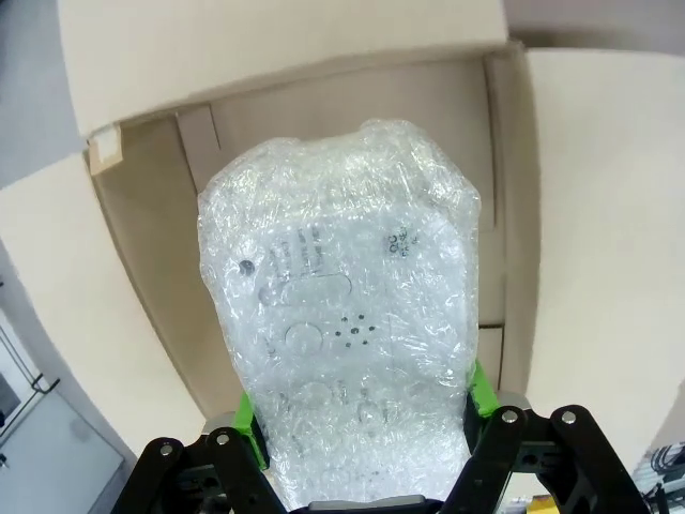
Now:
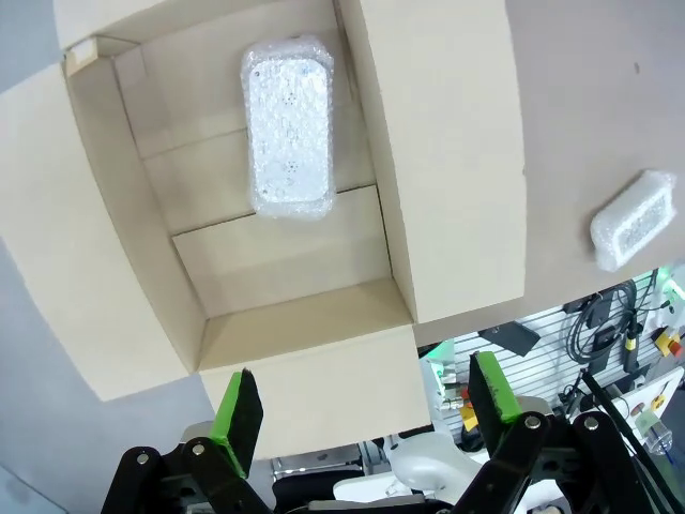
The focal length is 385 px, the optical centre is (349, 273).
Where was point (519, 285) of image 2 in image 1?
hidden
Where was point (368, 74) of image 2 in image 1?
[526, 233]
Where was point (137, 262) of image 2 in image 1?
[197, 383]
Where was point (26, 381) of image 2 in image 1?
hidden
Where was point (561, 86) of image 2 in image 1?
out of view
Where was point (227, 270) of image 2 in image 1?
hidden
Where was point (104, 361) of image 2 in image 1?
hidden
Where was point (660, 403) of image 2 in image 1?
out of view
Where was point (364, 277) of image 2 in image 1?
hidden
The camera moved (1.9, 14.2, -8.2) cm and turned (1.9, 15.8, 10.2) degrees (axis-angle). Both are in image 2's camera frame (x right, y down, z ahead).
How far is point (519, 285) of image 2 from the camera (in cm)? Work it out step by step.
In image 1: hidden, so can't triangulate
Depth ≈ 39.2 cm
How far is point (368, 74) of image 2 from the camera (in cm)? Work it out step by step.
In image 1: (526, 233)
Lens distortion: too large to triangulate
Depth ≈ 29.9 cm
